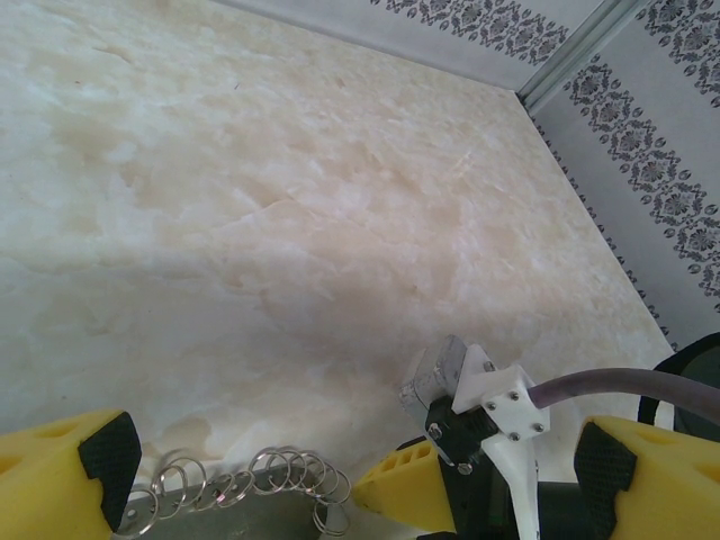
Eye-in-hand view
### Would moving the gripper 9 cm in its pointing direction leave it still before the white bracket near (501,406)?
no

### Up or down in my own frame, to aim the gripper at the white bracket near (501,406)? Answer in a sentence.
You'd move down.

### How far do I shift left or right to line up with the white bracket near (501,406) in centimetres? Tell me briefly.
Estimate: 4.9 cm right.

